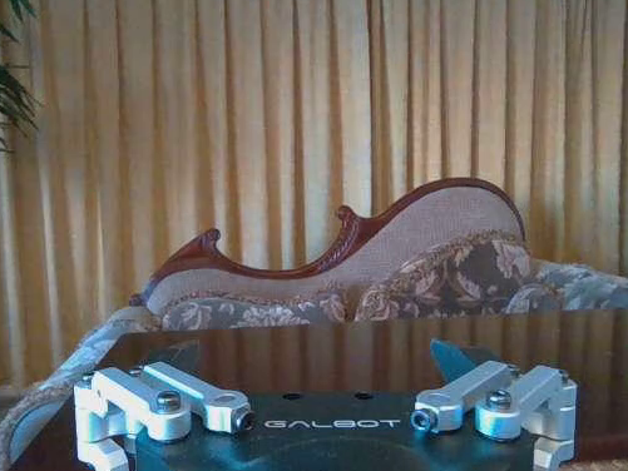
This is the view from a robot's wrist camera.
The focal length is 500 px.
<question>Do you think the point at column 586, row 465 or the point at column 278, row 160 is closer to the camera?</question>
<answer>The point at column 586, row 465.</answer>
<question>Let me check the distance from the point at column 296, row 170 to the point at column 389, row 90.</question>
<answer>Somewhere around 2.2 feet.</answer>
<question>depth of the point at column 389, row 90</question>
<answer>I'd estimate 8.7 feet.</answer>
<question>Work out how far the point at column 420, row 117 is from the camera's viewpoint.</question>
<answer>The depth is 8.8 feet.</answer>
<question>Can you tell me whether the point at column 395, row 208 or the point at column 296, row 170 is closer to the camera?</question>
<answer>Going with the point at column 395, row 208.</answer>
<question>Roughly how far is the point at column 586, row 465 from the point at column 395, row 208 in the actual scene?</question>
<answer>5.5 feet or so.</answer>
